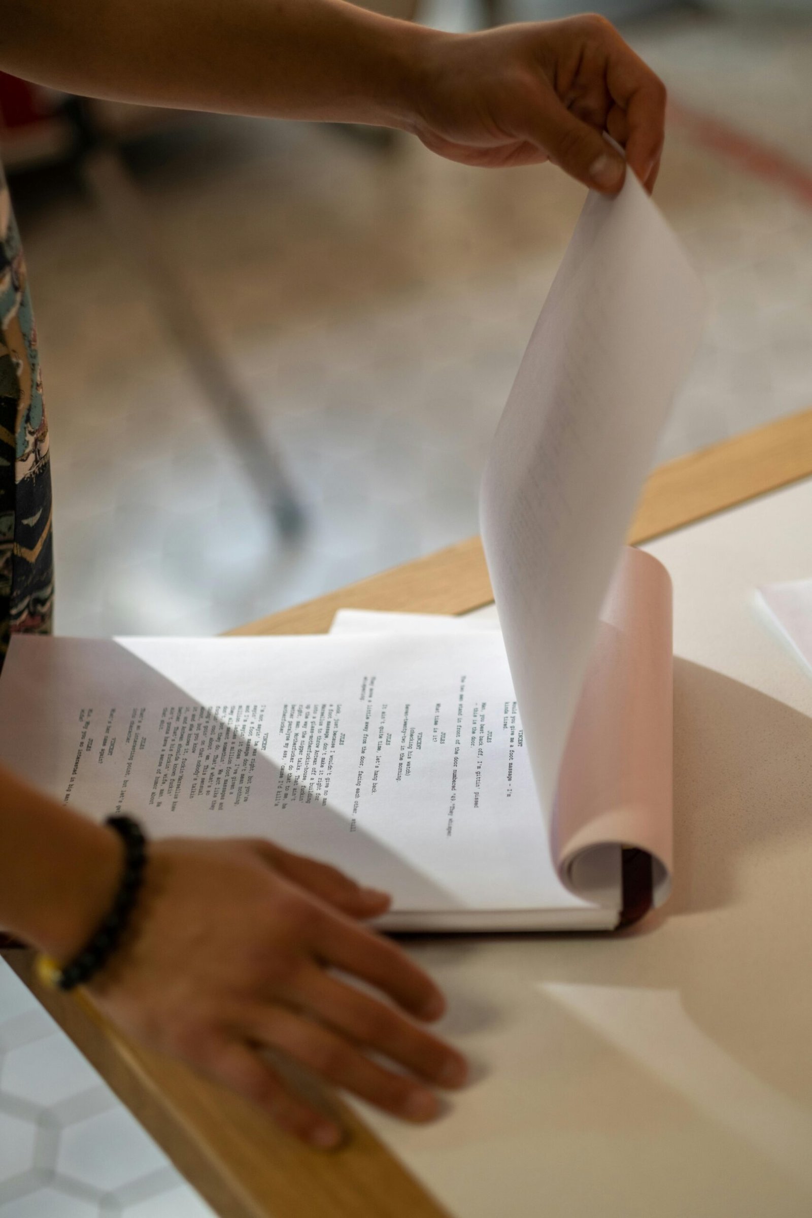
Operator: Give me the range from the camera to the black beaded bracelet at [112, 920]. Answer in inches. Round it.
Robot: It's roughly 25 in from the lens.
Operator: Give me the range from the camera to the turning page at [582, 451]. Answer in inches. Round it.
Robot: It's roughly 27 in from the lens.
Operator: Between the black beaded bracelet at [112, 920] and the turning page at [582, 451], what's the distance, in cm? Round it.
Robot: Estimated: 26 cm.
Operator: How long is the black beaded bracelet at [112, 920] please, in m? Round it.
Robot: I'd put the black beaded bracelet at [112, 920] at 0.06 m.
